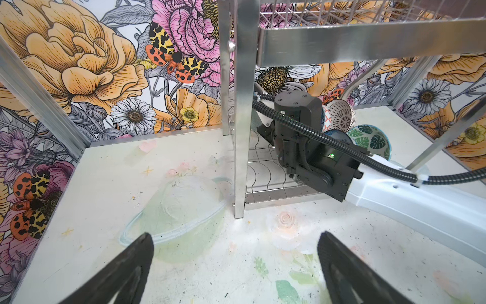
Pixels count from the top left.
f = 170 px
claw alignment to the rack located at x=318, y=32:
Right by 0.07 m; up by 0.10 m.
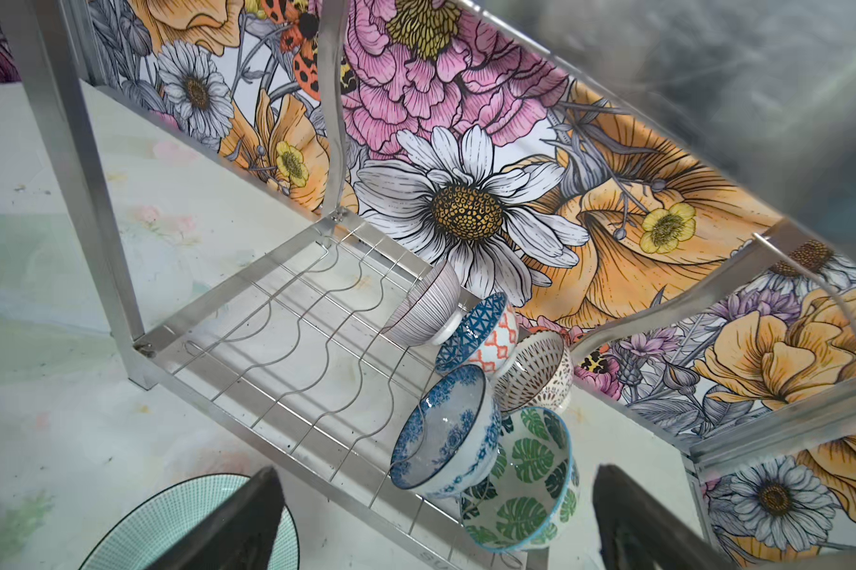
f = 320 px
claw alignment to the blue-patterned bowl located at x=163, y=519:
Left by 0.18 m; down by 0.12 m.
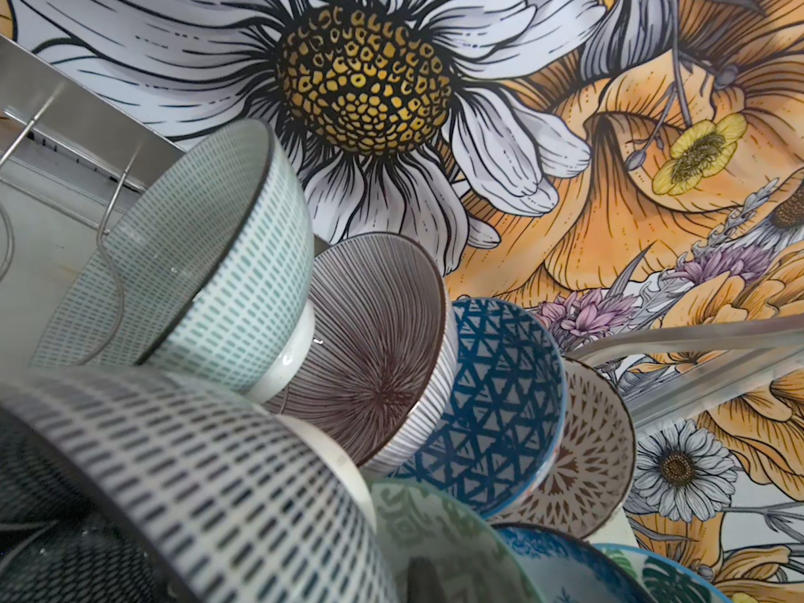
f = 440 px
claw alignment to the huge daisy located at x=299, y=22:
Left by 0.04 m; up by 0.12 m.
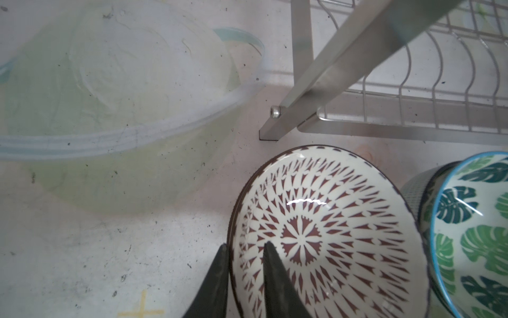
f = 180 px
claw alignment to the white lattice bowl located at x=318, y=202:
Right by 0.05 m; up by 0.00 m.
